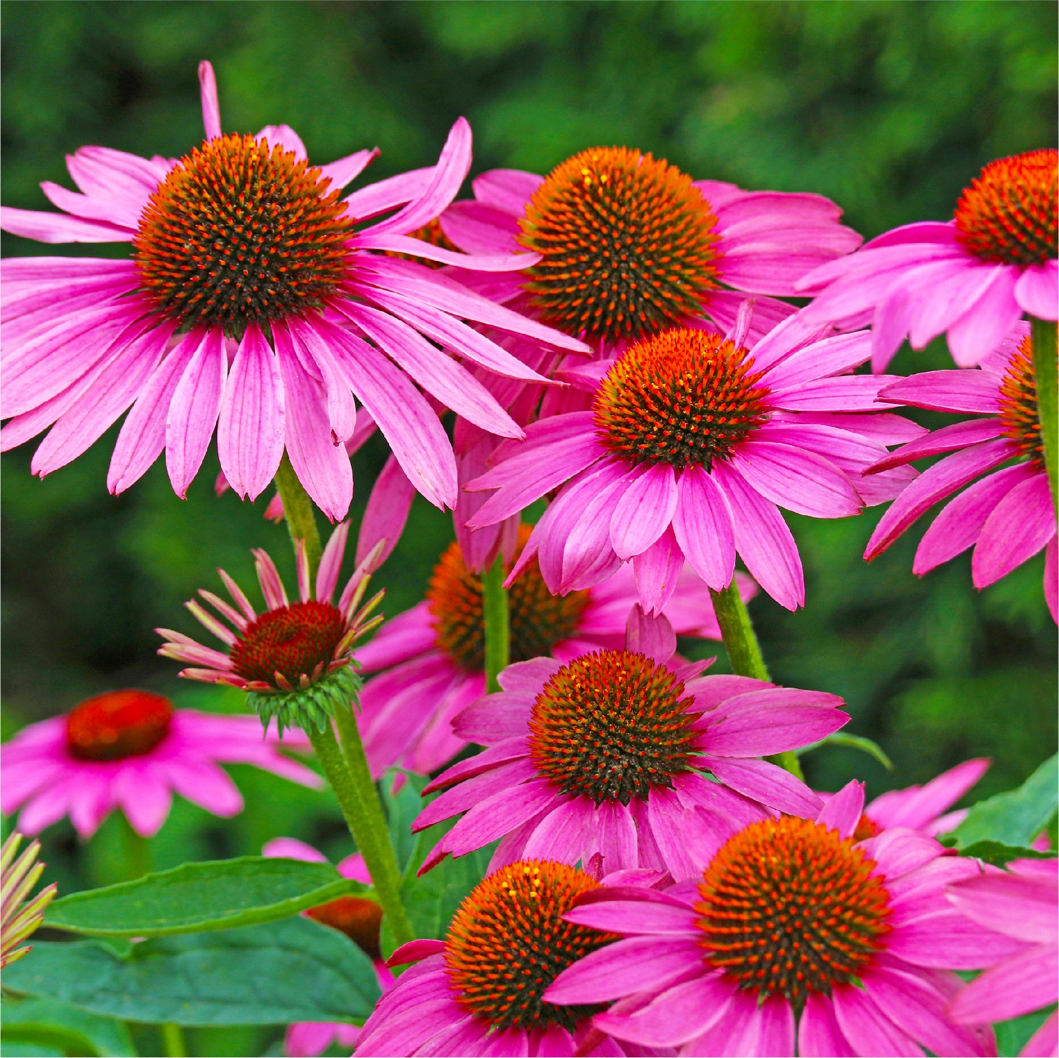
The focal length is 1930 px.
dist the hairy green stem at (x=373, y=830) to the purple coneflower at (x=699, y=459)? Roughly is fine. Tell me briefly.
It comes to 4 inches.

dist the pink petal at (x=310, y=434) to the spot at (x=148, y=280)? Roughly is fine. Tell me briefly.
It comes to 2 inches.

dist the spiky floret at (x=242, y=235) to the spot at (x=657, y=809)? Roughly is fine. Tell me briefly.
It comes to 5 inches.

dist the green leaf at (x=200, y=897) to the spot at (x=1055, y=346)? Roughly is fine. Tell me briefly.
It comes to 7 inches.

How far into the scene is the green leaf at (x=200, y=897), counting from the camera? Roughly is fine. Tell me briefly.
Roughly 14 inches.

What's the camera's distance to the hairy green stem at (x=373, y=830)? Roughly is fine. Tell me briefly.
The depth is 14 inches.

I want to know how far the purple coneflower at (x=699, y=459) is from the camera. Roughly is fine. Tell me briefly.
Maybe 13 inches.

please estimate depth for the pink petal at (x=310, y=434)
Roughly is fine. Tell me briefly.
The pink petal at (x=310, y=434) sits about 13 inches away.

